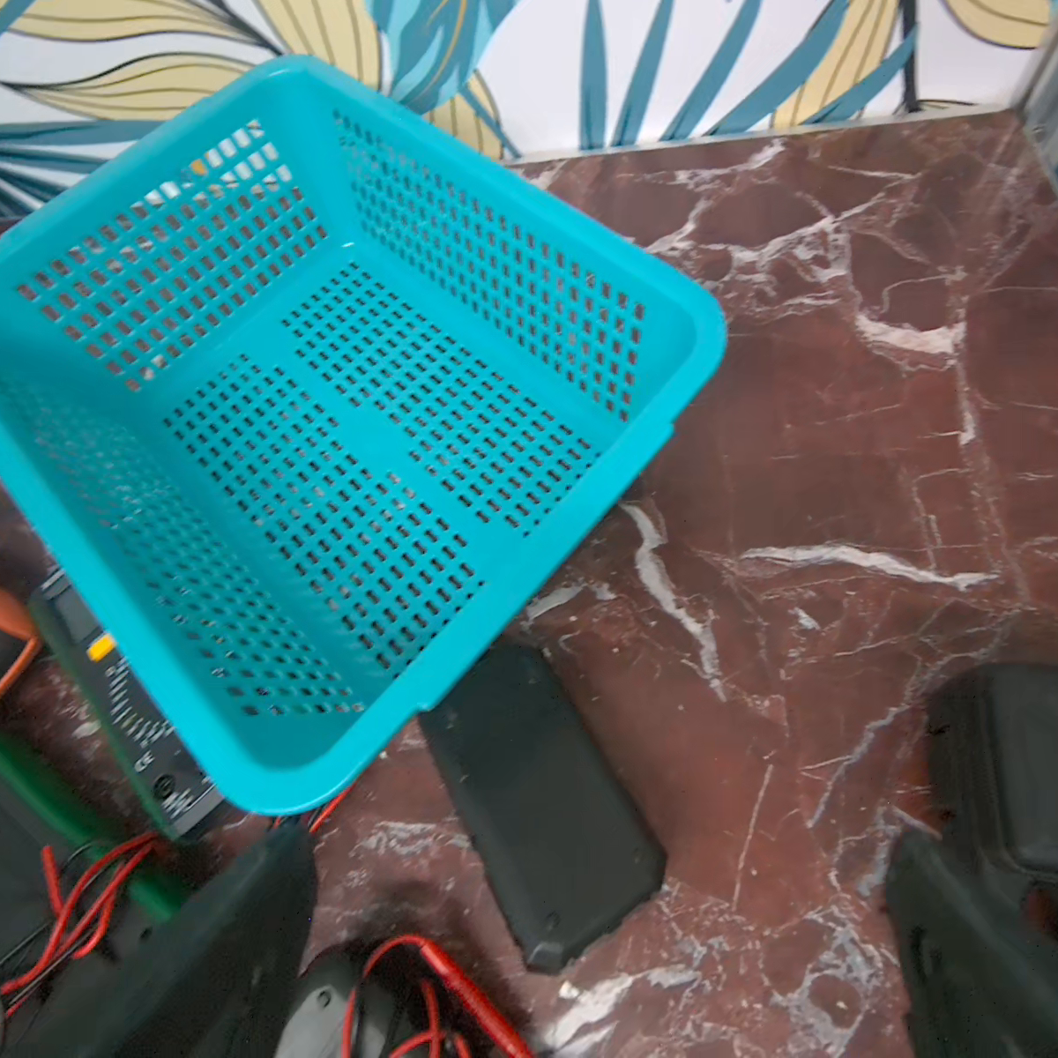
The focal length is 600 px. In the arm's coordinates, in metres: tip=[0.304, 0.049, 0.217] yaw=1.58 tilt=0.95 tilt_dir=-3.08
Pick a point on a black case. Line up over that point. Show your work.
Black case: pixel (565, 843)
Spot straight below the gripper: (620, 857)
Offset right in the picture ≈ -0.022 m
Offset up in the picture ≈ 0.004 m
Picture right, in the arm's axes = (cos(yaw), sin(yaw)) = (cos(1.58), sin(1.58)) = (-0.009, 1.000)
Picture up, in the arm's axes = (-sin(yaw), cos(yaw)) = (-1.000, -0.009)
Move = offset right × picture right + offset up × picture up = -0.022 × (-0.009, 1.000) + 0.004 × (-1.000, -0.009) = (-0.004, -0.022) m
Target = tip + move = (0.304, 0.049) + (-0.004, -0.022) = (0.300, 0.027) m
Length of the move = √((-0.004)² + (-0.022)²) = 0.022 m
Lined up before moving (within 0.02 m)? 0.022 ≥ 0.02, so no
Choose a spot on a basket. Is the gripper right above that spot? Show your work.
Basket: pixel (313, 376)
Spot straight below the gripper: (620, 857)
Offset right in the picture ≈ -0.204 m
Offset up in the picture ≈ 0.265 m
Picture right, in the arm's axes = (cos(yaw), sin(yaw)) = (cos(1.58), sin(1.58)) = (-0.009, 1.000)
Picture up, in the arm's axes = (-sin(yaw), cos(yaw)) = (-1.000, -0.009)
Move = offset right × picture right + offset up × picture up = -0.204 × (-0.009, 1.000) + 0.265 × (-1.000, -0.009) = (-0.263, -0.206) m
Target = tip + move = (0.304, 0.049) + (-0.263, -0.206) = (0.041, -0.157) m
Length of the move = √((-0.263)² + (-0.206)²) = 0.334 m
Lined up (within 0.02 m)? 0.334 ≥ 0.02, so no
